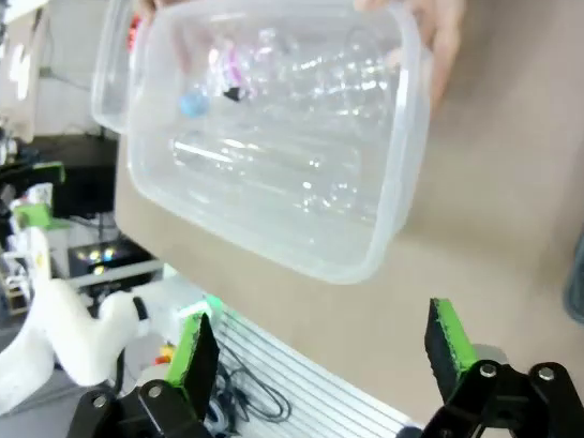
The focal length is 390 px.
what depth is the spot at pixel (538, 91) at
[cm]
The spot at pixel (538, 91) sits about 34.1 centimetres away.
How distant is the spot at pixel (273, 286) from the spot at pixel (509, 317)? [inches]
Somewhere around 13.9 inches.
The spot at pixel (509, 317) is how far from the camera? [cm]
38.9 centimetres.
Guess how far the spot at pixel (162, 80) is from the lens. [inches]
Roughly 16.2 inches.
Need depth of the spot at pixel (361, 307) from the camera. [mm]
Somewhere near 512 millimetres.
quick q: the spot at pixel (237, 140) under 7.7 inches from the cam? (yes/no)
No.
